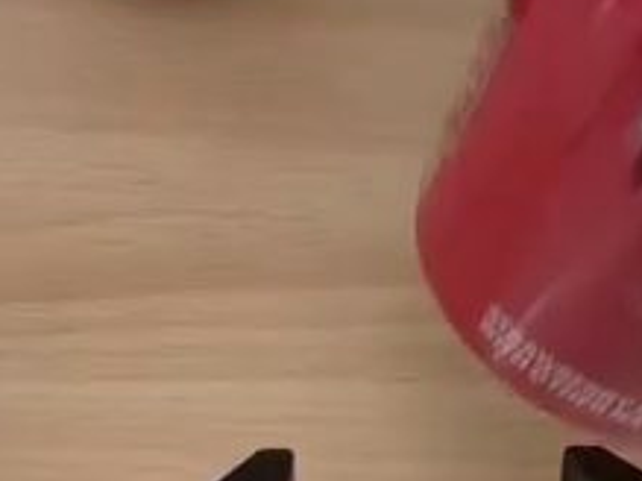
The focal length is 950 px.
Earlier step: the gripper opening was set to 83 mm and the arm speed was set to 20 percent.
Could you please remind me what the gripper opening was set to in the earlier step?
83 mm
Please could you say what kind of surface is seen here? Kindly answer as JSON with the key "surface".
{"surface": "light wood-grain surface"}
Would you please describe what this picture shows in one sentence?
A shiny red, rounded object with a row of white markings near its edge sits at the right on a light wood-grain surface, with two dark gripper tips at the bottom.
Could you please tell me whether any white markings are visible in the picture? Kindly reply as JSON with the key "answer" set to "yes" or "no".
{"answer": "yes"}
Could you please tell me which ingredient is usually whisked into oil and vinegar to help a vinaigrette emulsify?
Mustard
So how far away from us is the point at column 121, row 285 in this picture, in cm?
Approximately 18.4 centimeters.
